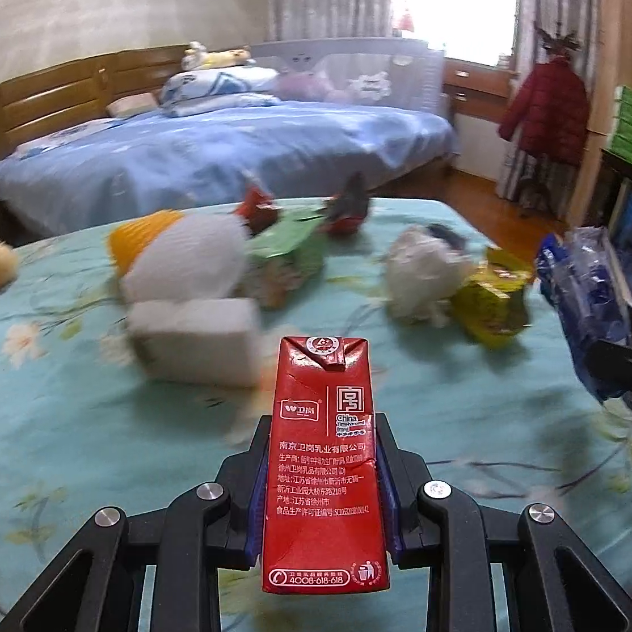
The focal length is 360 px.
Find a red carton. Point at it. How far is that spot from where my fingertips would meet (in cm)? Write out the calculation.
Where the fingertips would meet: pixel (320, 429), depth ~ 13.1 cm
Red carton: pixel (322, 509), depth ~ 8.5 cm
Forward = object depth - fingertip depth = 8.5 - 13.1 = -4.6 cm
Right of the fingertips ~ 0.1 cm
Down from the fingertips ~ 1.0 cm
Total distance = sqrt(forward**2 + right**2 + down**2) = sqrt((-4.6)**2 + 0.1**2 + 1.0**2) = 4.7 cm
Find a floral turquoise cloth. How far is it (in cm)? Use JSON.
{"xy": [38, 419], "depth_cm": 20.6}
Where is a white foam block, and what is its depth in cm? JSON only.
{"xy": [202, 342], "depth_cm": 21.9}
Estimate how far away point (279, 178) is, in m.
0.716
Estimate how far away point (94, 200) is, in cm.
53.0
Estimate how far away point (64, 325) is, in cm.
28.8
